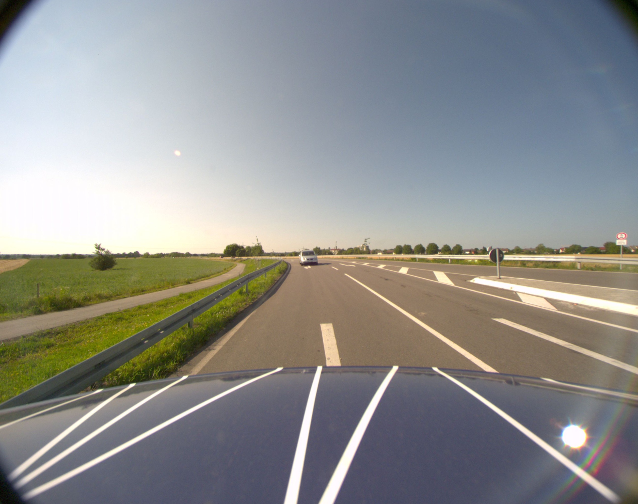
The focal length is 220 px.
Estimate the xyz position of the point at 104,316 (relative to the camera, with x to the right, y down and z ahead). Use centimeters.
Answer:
(-888, 254, 923)

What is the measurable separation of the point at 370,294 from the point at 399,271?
7.58m

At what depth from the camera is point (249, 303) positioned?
7.49 meters

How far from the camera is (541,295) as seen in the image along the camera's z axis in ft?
21.8

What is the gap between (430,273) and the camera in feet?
45.0

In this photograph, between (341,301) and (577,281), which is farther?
(577,281)

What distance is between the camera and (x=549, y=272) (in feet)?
40.5

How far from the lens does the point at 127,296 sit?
48.8ft

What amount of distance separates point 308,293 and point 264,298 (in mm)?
1693

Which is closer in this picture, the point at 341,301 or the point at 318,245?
the point at 341,301

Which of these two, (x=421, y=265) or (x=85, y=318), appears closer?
(x=85, y=318)

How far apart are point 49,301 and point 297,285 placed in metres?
11.3

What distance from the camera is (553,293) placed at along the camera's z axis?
672 cm

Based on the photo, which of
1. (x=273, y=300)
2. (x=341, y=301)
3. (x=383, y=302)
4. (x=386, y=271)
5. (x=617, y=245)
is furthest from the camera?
(x=617, y=245)

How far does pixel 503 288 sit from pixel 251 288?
970 centimetres

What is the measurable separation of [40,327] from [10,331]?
25.1 inches

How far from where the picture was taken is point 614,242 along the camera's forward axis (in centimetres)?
1916

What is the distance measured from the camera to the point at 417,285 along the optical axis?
32.1 ft

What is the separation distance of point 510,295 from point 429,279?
4230mm

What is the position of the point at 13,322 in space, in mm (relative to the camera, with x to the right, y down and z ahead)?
(-11798, 2600, 8616)

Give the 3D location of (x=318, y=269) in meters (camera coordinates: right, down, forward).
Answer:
(-0.18, 1.27, 18.98)

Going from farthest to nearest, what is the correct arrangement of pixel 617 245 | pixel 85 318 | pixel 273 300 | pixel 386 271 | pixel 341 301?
1. pixel 617 245
2. pixel 386 271
3. pixel 85 318
4. pixel 273 300
5. pixel 341 301

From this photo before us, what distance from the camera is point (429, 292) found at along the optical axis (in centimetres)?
820
